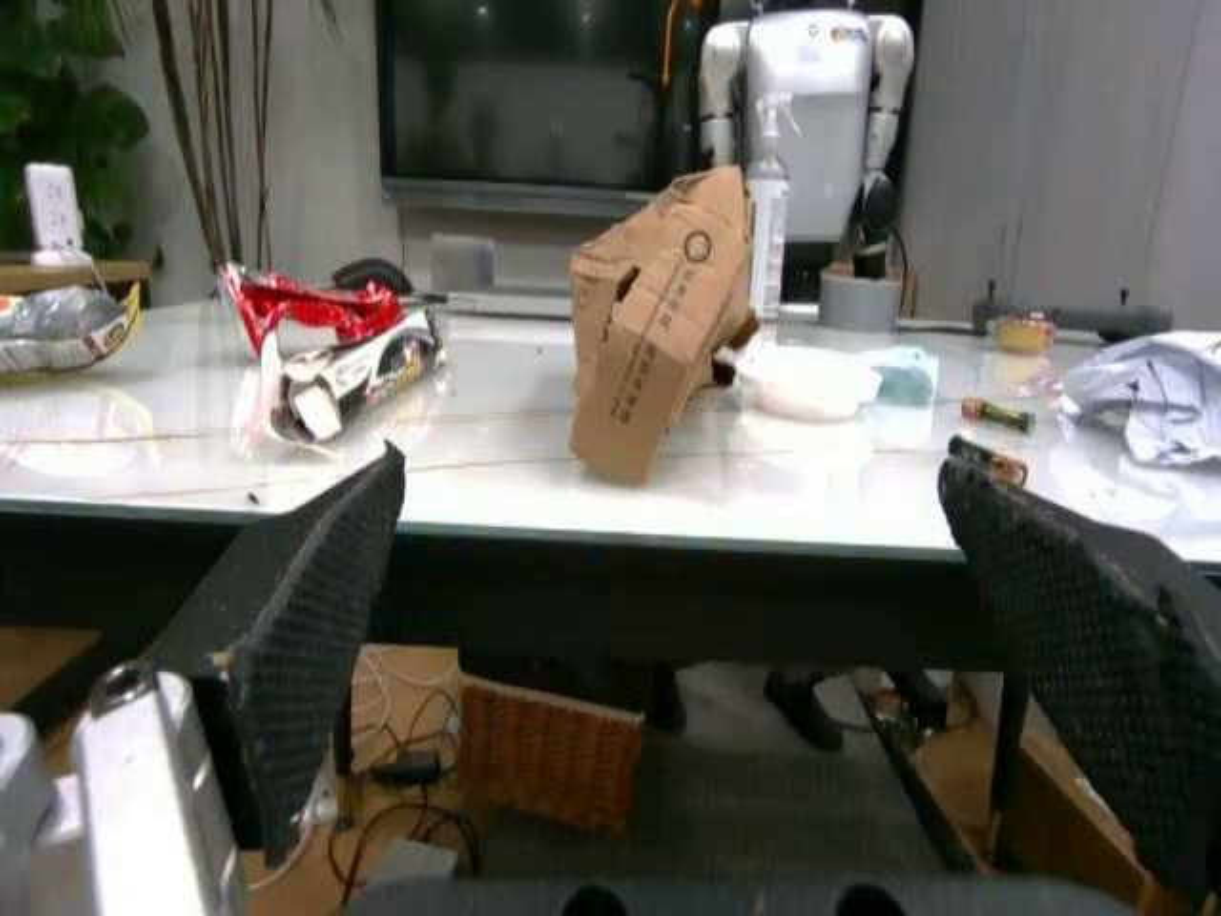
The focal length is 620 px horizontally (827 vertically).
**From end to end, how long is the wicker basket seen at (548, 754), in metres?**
0.29 metres

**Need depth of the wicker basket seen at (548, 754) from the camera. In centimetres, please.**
102 centimetres

